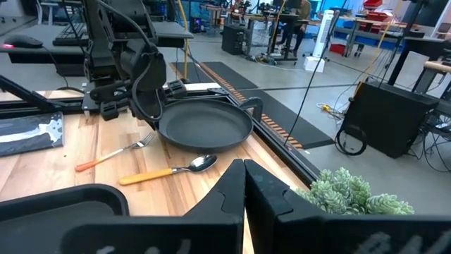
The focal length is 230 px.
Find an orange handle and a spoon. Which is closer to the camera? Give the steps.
Orange handle: pixel (132, 179), depth ≈ 42.4 cm
Spoon: pixel (204, 161), depth ≈ 47.5 cm
Compare the depths: 42.4 < 47.5
Closer to the camera: orange handle
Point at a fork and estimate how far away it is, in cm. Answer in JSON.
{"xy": [80, 168], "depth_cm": 43.9}
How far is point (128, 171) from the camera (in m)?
0.448
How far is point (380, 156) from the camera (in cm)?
212.2
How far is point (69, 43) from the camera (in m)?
0.960
